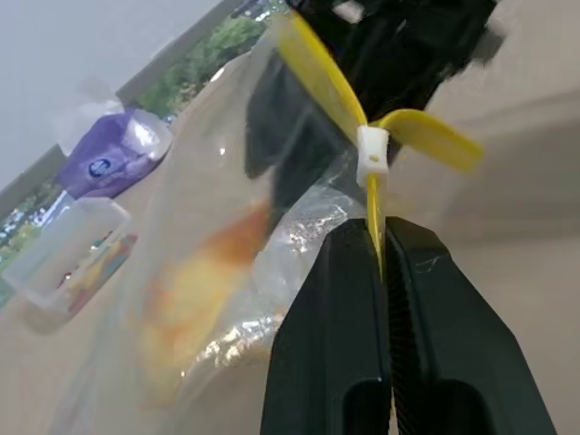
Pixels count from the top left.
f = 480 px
Q1. Assess if the spot at (139, 6) is at a larger distance from the camera than the spot at (343, 248). Return JSON.
A1. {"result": true}

Q2. What's the distance to the yellow closure strip near (372, 179) from the camera position, in cm? Return JSON.
A2. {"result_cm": 9.8}

Q3. Quick one: depth of the spot at (145, 168), in cm? Return JSON.
A3. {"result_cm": 52.3}

Q4. If you stretched a string from the yellow closure strip near (372, 179) straight to the spot at (343, 248), how long would it be, in cm? Return JSON.
A4. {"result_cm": 2.3}

Q5. What's the camera depth reading for the spot at (111, 207), in cm? Return JSON.
A5. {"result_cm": 43.5}

